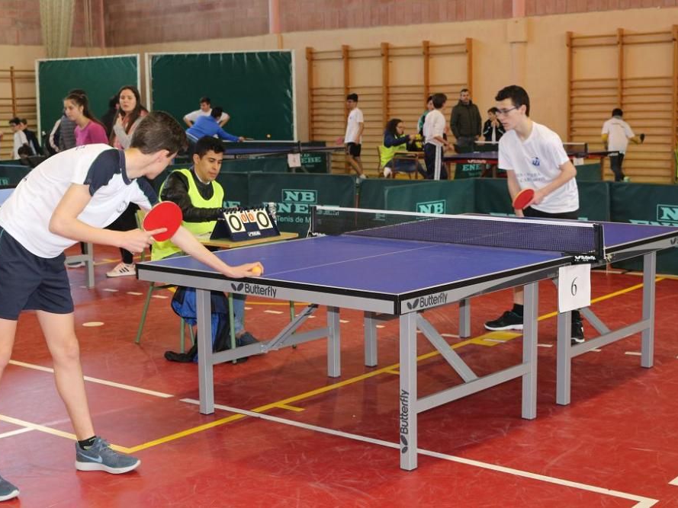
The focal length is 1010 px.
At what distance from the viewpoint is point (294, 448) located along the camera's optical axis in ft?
14.9

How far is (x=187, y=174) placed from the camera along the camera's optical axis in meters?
6.20

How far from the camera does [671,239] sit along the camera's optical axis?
18.5ft

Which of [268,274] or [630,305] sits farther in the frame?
[630,305]

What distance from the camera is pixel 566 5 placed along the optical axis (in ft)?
49.9

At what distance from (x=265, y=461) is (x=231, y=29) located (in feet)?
52.1

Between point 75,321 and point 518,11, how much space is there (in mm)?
10392

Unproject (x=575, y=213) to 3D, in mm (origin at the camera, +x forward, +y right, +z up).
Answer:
(6454, 1505, 257)

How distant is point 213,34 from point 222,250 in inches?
578

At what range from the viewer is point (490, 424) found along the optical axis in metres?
4.86

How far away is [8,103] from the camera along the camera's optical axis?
62.8 feet

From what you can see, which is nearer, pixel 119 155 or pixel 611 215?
pixel 119 155

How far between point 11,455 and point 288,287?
148 centimetres

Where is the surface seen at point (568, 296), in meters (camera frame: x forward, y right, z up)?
(4.75, 1.07, -0.20)

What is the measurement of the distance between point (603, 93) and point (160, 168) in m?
12.4

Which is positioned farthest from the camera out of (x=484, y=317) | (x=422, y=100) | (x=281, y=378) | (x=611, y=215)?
(x=422, y=100)

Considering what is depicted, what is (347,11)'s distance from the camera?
17797mm

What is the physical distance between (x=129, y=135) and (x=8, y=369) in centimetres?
298

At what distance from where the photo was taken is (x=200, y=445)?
460 cm

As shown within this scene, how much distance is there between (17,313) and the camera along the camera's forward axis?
12.7ft

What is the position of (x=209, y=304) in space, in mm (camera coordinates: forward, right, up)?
(4916, -629, -244)

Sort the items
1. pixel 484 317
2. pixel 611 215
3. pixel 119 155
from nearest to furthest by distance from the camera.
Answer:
pixel 119 155, pixel 484 317, pixel 611 215

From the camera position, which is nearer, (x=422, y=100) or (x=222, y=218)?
(x=222, y=218)
